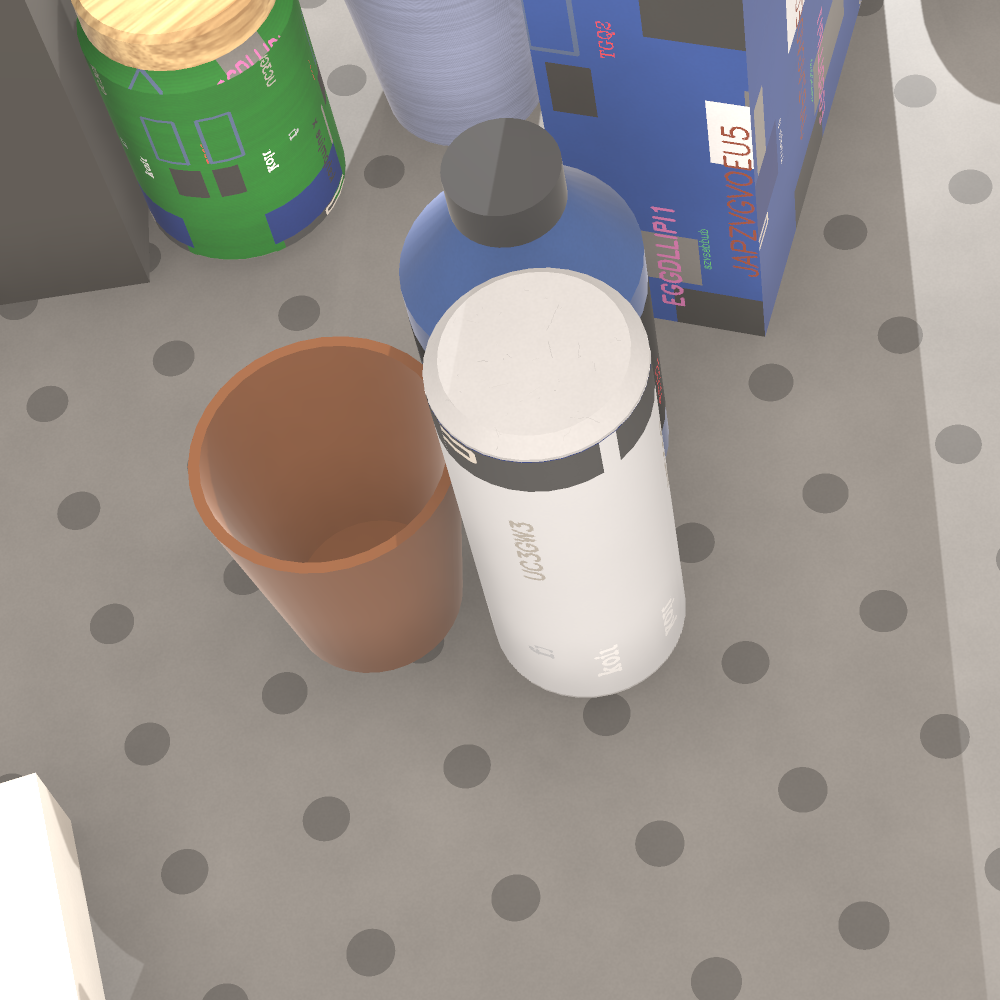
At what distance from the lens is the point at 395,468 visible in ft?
2.209

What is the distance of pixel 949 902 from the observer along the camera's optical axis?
622mm

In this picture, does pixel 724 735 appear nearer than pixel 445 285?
No

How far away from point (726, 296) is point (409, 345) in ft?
0.319

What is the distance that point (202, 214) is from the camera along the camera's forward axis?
0.727 metres

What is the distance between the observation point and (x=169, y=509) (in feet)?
2.334

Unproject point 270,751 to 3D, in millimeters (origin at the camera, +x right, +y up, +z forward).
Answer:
(-63, -69, 668)

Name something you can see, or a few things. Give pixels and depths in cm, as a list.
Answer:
- cup (335, 491): 68.3 cm

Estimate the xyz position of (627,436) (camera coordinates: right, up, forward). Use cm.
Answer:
(2.9, 1.5, 56.0)

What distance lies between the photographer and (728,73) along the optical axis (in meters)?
0.613

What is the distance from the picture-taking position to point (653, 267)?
69.9 cm

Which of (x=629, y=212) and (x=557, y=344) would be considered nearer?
(x=557, y=344)

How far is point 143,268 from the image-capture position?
2.452ft

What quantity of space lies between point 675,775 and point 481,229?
158 millimetres

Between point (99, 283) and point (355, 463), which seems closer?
point (355, 463)

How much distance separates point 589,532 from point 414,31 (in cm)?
19.8

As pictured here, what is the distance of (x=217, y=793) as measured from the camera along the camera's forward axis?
0.664m

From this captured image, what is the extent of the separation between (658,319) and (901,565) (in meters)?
0.108
